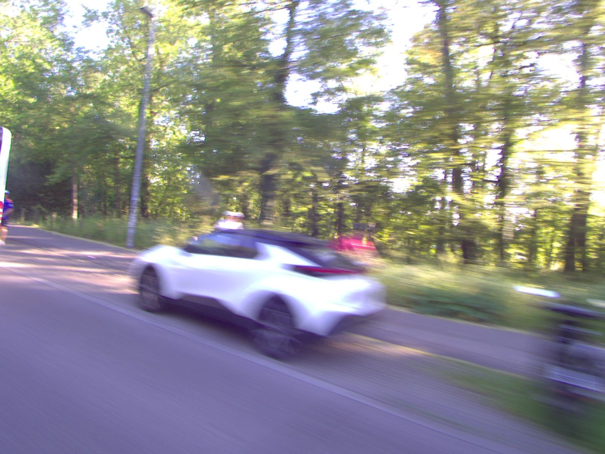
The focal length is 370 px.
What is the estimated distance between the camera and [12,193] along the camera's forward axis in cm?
669

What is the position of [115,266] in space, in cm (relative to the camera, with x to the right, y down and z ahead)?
(-526, 109, 1029)

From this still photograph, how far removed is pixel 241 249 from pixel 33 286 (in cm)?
479

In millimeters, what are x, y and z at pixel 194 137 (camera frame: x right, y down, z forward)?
(-4103, -3239, 14057)

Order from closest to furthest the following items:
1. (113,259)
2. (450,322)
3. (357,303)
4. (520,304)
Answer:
(357,303), (450,322), (520,304), (113,259)

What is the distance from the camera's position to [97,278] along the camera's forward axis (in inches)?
337

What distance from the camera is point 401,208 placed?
22.9m

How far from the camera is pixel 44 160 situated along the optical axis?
19686 millimetres

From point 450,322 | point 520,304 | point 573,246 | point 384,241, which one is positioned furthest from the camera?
point 384,241

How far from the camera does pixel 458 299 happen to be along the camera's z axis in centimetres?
840

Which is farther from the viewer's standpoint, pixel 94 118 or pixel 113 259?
pixel 94 118

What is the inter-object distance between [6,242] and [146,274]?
2.90 metres

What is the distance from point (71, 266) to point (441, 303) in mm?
9502

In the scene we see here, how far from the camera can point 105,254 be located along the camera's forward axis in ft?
40.9

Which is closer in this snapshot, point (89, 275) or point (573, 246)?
point (89, 275)

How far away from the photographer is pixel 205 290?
17.7ft

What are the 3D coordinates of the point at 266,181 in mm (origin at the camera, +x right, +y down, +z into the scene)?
(-1242, -1506, 12834)

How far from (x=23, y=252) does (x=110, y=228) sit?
3985 millimetres

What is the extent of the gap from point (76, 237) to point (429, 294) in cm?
1510

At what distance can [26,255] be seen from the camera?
10749 millimetres

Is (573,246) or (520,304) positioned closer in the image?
(520,304)

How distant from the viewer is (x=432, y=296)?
8.60 meters

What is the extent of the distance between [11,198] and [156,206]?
137 ft
